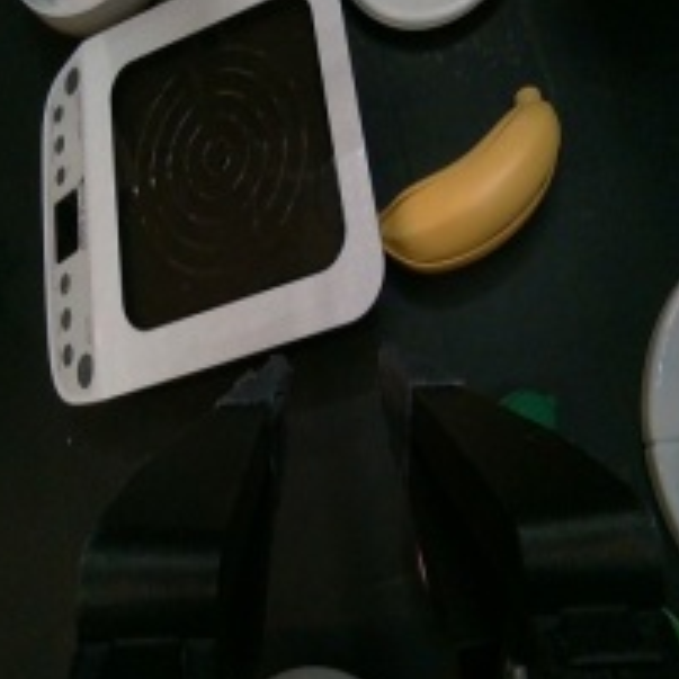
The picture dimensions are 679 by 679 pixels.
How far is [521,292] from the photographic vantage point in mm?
248

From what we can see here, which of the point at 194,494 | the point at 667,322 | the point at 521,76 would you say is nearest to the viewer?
the point at 194,494

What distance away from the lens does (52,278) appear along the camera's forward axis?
0.894 feet

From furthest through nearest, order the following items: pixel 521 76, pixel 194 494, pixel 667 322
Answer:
pixel 521 76 > pixel 667 322 > pixel 194 494

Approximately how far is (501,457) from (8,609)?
0.289m

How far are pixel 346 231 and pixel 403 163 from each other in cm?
5.4

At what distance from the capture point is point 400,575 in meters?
0.240

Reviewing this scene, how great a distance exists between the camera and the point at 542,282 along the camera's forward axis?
0.247 m

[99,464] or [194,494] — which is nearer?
[194,494]

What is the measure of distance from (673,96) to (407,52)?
125mm

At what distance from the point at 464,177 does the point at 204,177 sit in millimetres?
123

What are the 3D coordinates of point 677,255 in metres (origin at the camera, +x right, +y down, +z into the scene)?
(0.147, -0.028, 0.237)

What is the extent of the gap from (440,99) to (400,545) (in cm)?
16.5

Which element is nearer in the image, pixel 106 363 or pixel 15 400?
pixel 106 363

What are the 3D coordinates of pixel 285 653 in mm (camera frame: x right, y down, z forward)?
(-25, 107, 244)

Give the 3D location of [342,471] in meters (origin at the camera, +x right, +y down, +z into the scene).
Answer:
(0.001, 0.046, 0.252)

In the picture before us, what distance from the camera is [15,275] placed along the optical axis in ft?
1.004

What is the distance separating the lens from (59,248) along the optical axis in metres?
0.274

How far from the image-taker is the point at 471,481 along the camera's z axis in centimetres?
9.2

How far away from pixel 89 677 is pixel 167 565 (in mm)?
14

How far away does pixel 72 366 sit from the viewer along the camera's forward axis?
0.844ft

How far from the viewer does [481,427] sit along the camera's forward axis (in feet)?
0.328
